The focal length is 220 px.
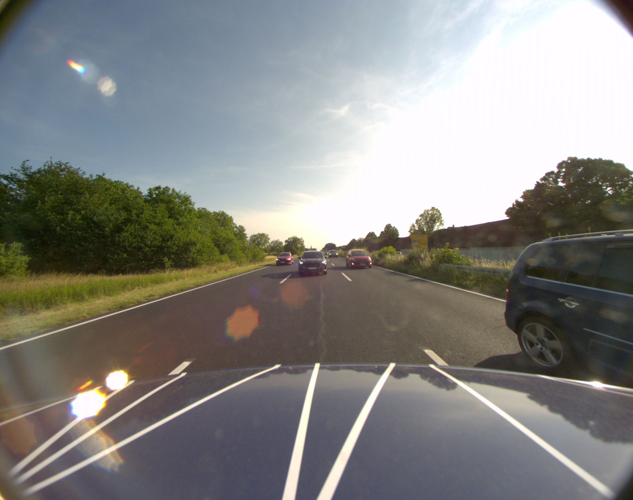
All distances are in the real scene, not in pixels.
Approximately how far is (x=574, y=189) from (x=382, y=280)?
2303cm

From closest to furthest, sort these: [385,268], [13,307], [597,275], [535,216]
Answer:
[597,275], [13,307], [385,268], [535,216]

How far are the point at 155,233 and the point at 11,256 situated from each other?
30.9 ft

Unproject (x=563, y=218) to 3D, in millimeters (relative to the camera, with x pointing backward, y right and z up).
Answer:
(-21183, 23414, 3278)

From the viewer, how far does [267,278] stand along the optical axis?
1414cm

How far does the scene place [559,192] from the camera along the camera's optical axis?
2047 centimetres

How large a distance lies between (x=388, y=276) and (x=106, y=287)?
596 inches

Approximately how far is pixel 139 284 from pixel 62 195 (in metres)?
23.1

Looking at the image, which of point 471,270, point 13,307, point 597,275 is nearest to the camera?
point 597,275

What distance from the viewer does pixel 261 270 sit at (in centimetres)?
2058

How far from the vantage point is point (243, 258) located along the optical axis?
31223mm

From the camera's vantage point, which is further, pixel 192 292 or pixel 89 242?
pixel 89 242

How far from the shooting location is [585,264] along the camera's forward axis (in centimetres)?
252

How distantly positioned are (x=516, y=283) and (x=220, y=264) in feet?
83.9

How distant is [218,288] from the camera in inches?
424

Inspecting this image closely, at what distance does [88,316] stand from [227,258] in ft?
78.2

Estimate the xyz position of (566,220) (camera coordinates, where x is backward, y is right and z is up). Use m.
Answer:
(-21.29, 23.81, 3.03)

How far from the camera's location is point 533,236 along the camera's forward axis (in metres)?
26.6

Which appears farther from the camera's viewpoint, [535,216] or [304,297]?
[535,216]

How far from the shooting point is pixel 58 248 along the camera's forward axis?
24541 mm

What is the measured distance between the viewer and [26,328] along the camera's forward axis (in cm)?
571

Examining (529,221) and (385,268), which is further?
(529,221)

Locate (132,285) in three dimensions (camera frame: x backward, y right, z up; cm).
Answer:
(-1260, -1052, -187)
